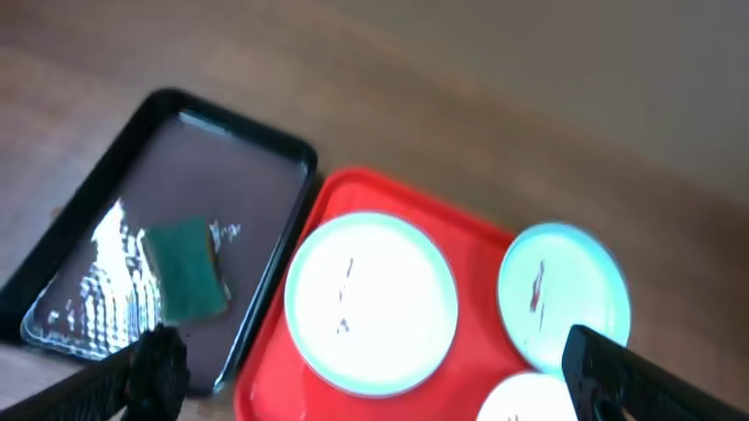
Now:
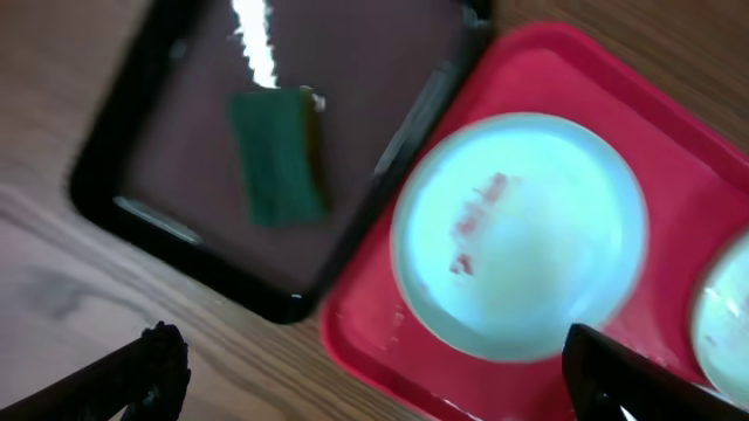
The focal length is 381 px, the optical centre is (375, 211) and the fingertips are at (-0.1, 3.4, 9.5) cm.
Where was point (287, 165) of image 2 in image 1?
[195, 269]
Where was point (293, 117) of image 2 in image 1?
[197, 235]
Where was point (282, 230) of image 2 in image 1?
[191, 324]
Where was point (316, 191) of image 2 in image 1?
[220, 284]
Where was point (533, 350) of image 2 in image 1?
[407, 380]
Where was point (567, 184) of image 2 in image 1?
[395, 255]
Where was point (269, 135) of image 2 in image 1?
[180, 249]
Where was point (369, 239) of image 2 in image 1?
[267, 321]
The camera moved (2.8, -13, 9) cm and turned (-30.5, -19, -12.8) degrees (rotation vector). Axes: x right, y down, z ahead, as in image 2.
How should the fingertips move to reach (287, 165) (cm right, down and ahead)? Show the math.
Same point in image 1: (195, 269)
Lens distortion: small
With the camera's turn undone = (195, 269) rotated by (30.5, 19, 12.8) degrees = (341, 34)
Shift in y = 34 - 165 = -131 px
Pixels from centre = 34 - 211 = -177 px
Depth = (focal length * move down - pixels from centre * move ahead) / shift = (381 * (-13) - (-177) * 9) / (-131) = (-4953 - (-1593)) / (-131) = -3360 / (-131) = 25.6 cm
Right of the camera = (x - centre x) * depth / focal length = (287 - 375) * 25.6 / 381 = -5.9 cm
Down from the camera = (y - centre y) * depth / focal length = (165 - 211) * 25.6 / 381 = -3.1 cm
Offset = (right, down, depth) - fingertips = (-5.9, -3.1, 25.6) - (-0.1, 3.4, 9.5) = (-5.8, -6.5, 16.1) cm
Is that point where the fingertips would close? no
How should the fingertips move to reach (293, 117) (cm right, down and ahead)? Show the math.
Same point in image 1: (197, 235)
Lens distortion: small
With the camera's turn undone = (197, 235) rotated by (30.5, 19, 12.8) degrees = (346, -4)
Shift in y = -4 - 117 = -121 px
Pixels from centre = -4 - 211 = -215 px
Depth = (focal length * move down - pixels from centre * move ahead) / shift = (381 * (-13) - (-215) * 9) / (-121) = (-4953 - (-1935)) / (-121) = -3018 / (-121) = 24.9 cm
Right of the camera = (x - centre x) * depth / focal length = (293 - 375) * 24.9 / 381 = -5.4 cm
Down from the camera = (y - centre y) * depth / focal length = (117 - 211) * 24.9 / 381 = -6.1 cm
Offset = (right, down, depth) - fingertips = (-5.4, -6.1, 24.9) - (-0.1, 3.4, 9.5) = (-5.3, -9.5, 15.4) cm
Is that point where the fingertips would close? no
